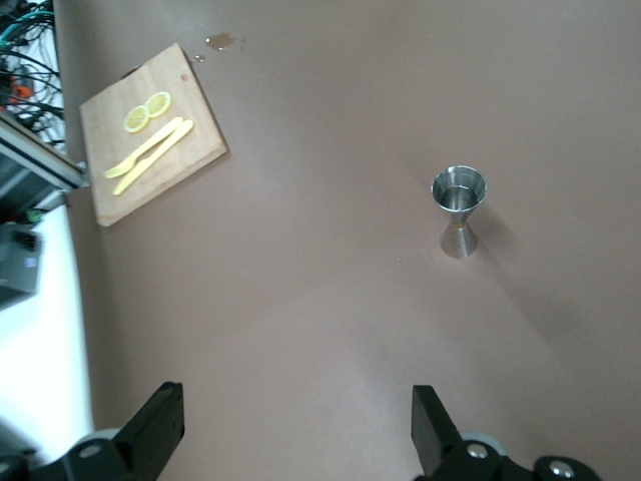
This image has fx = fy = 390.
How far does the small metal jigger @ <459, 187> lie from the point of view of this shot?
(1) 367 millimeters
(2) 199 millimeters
(1)
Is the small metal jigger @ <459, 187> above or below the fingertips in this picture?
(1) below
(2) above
(2)
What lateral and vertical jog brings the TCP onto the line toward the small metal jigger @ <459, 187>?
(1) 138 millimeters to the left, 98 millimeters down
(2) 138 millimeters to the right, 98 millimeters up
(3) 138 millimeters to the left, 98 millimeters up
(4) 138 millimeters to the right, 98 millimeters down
(2)
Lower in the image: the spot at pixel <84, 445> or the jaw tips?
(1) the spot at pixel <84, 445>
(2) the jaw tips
(1)
